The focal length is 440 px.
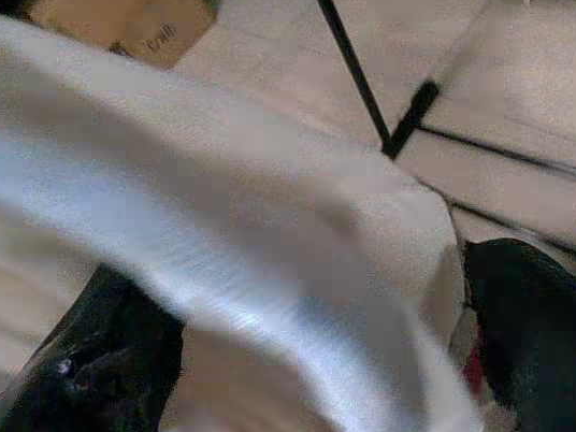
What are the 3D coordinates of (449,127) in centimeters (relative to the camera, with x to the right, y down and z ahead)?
(34.4, -18.9, 90.7)

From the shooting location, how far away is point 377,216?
103 millimetres

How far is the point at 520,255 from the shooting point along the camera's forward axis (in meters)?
0.083

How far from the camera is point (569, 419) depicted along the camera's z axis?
6.3 centimetres

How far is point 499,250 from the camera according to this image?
0.085 metres

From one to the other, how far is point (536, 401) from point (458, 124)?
920 millimetres

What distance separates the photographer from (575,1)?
90.2 centimetres

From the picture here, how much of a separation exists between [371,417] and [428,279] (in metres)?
0.040

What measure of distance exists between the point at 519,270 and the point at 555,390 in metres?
0.022

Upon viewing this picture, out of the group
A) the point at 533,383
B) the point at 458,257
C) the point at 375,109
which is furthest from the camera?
the point at 375,109

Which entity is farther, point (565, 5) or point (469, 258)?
point (565, 5)

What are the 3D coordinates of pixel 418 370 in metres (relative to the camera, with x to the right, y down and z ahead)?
(0.022, 0.026, 0.072)

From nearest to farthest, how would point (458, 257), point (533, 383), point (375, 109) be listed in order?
point (533, 383) → point (458, 257) → point (375, 109)

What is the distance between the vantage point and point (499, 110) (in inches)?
34.49

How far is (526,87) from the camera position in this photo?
0.874 meters

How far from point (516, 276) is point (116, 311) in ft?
0.228

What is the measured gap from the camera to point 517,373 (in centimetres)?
7.2

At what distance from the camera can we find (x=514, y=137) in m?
0.844

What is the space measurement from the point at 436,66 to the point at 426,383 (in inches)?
40.87

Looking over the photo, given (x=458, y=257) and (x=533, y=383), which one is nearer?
(x=533, y=383)

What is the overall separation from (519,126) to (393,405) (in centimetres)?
91.9

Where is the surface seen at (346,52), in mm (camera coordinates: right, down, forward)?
(99, -279, 724)

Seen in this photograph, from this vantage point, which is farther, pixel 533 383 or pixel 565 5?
pixel 565 5
